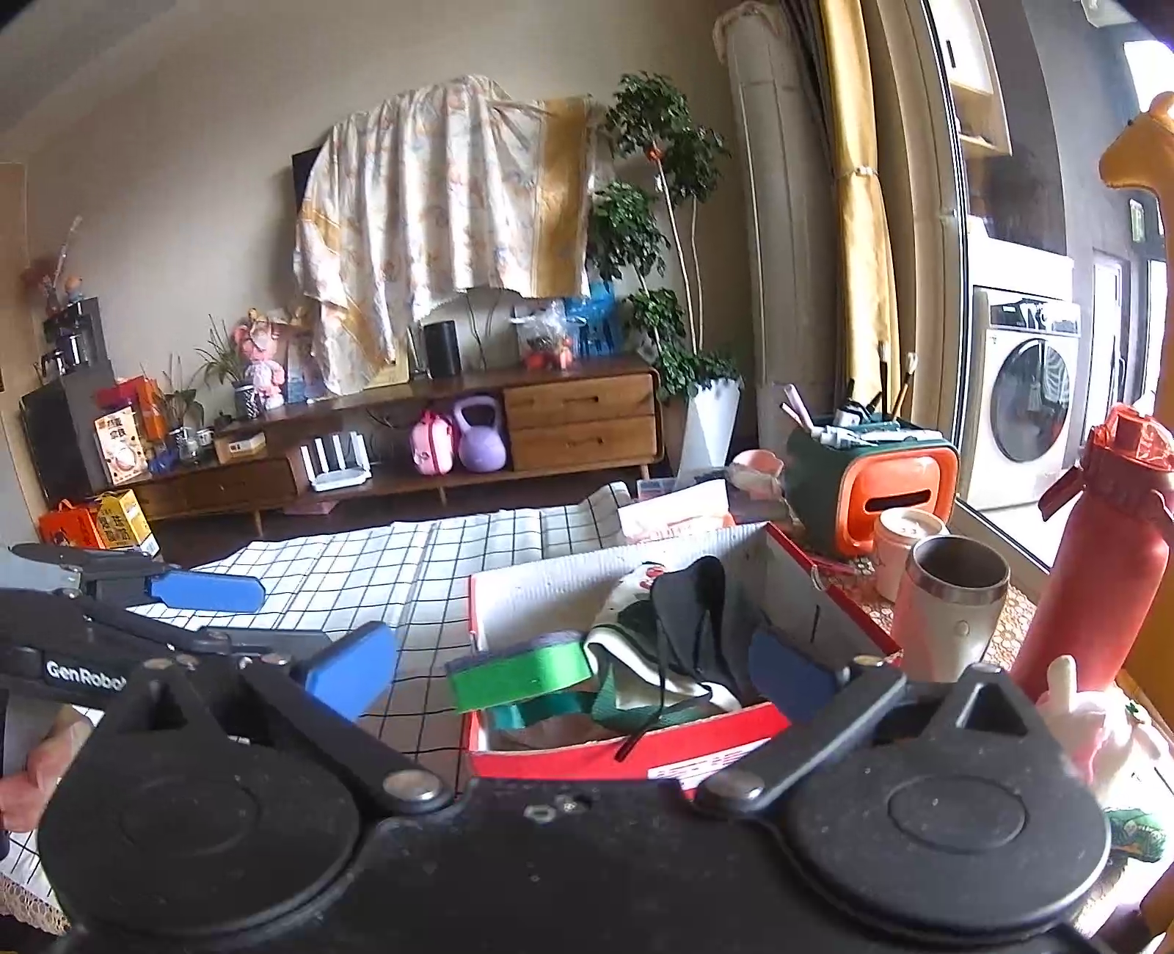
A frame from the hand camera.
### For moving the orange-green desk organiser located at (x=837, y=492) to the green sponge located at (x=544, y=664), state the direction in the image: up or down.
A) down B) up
A

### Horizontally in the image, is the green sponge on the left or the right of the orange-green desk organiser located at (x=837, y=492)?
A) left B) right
A

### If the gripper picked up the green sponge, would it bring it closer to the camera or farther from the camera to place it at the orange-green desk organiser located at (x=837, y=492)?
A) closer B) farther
B

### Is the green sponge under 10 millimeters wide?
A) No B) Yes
A

